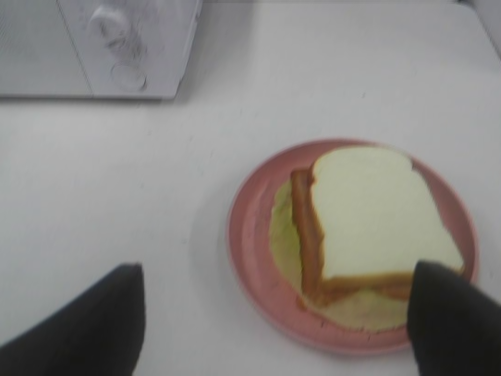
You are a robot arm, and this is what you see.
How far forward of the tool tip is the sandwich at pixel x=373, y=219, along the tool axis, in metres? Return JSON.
{"answer_m": 0.227}

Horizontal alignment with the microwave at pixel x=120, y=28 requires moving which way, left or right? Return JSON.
{"answer": "left"}

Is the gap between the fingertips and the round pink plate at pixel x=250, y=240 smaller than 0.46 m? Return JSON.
{"answer": true}

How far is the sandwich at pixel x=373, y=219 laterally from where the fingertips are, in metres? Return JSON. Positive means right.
{"right_m": 0.082}

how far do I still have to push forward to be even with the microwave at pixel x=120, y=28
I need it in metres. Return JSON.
{"answer_m": 0.360}

